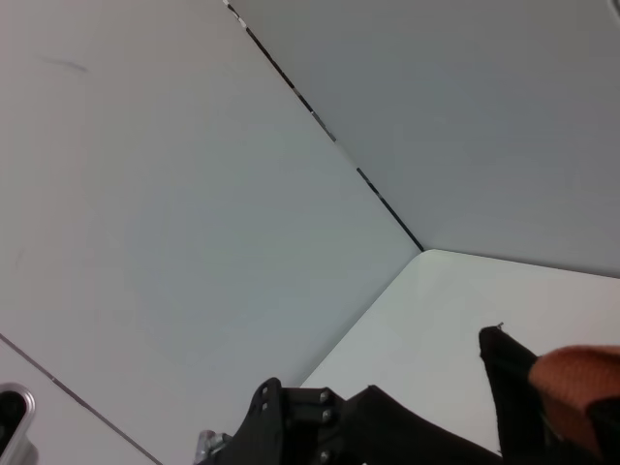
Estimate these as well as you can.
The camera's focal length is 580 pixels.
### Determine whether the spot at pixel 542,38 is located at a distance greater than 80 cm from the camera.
No

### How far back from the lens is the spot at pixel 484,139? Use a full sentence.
The z-distance from the camera to the spot at pixel 484,139 is 48.8 cm.

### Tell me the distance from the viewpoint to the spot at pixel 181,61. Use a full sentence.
The camera is separated from the spot at pixel 181,61 by 63.7 cm.

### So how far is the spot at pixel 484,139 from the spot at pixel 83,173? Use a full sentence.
Between the spot at pixel 484,139 and the spot at pixel 83,173, the distance is 39.8 cm.

